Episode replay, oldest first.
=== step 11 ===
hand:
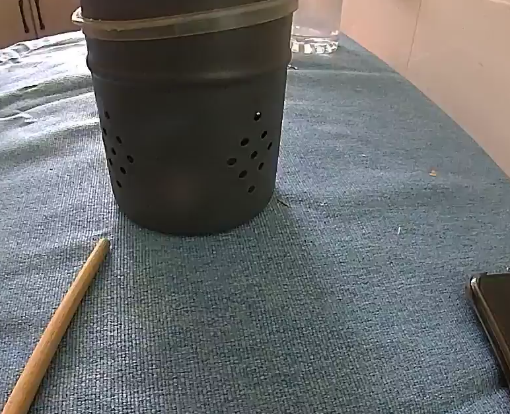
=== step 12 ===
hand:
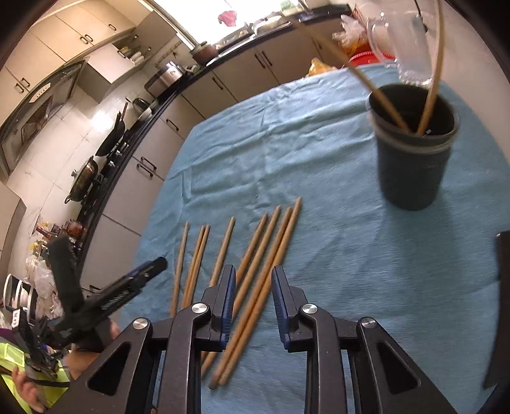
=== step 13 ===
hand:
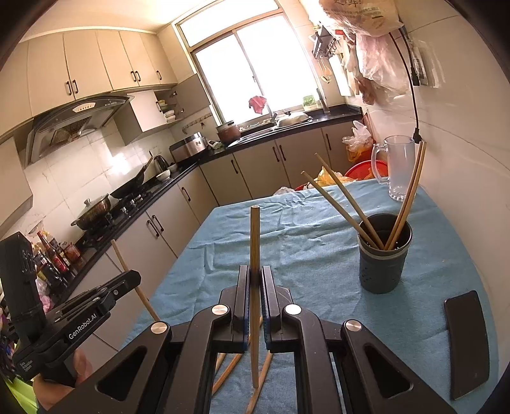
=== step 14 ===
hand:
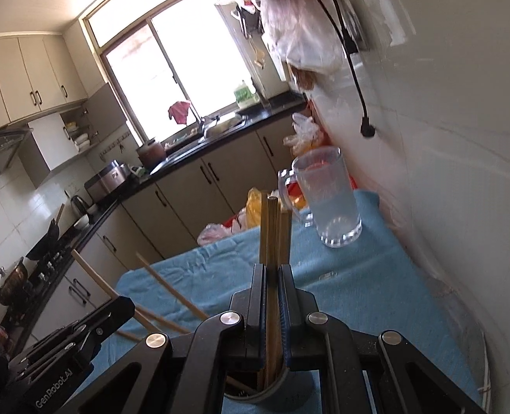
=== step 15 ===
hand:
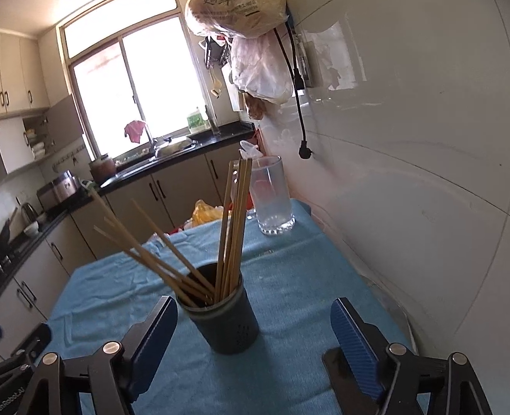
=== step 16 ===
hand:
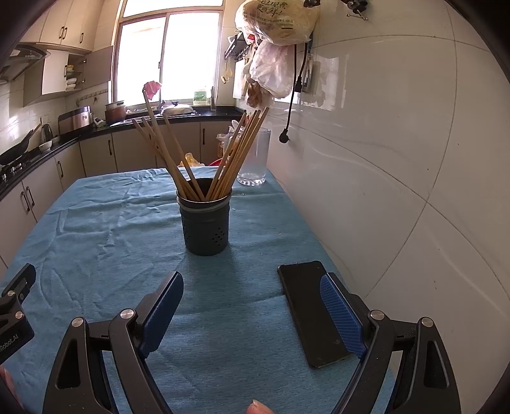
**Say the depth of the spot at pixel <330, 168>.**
19.1in

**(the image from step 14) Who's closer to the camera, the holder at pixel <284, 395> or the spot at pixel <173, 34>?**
The holder at pixel <284, 395>

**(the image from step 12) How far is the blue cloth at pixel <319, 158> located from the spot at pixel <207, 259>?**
8.1in

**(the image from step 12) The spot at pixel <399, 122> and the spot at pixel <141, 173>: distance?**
47.4in

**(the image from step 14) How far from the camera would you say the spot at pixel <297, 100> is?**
51.3in

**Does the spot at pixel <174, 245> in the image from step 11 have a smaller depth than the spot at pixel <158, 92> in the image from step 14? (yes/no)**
Yes

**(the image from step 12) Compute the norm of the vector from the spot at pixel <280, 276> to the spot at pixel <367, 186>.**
6.2in

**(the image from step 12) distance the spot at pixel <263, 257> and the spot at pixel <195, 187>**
8.6in

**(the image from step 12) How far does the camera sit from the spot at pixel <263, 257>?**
8.7in

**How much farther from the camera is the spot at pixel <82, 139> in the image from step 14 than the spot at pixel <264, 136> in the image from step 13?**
9.4in

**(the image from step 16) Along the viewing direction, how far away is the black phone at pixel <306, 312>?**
8.9in

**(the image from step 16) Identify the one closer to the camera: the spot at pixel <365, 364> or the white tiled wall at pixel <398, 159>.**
The spot at pixel <365, 364>

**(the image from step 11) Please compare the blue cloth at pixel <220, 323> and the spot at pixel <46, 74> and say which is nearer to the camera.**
The blue cloth at pixel <220, 323>

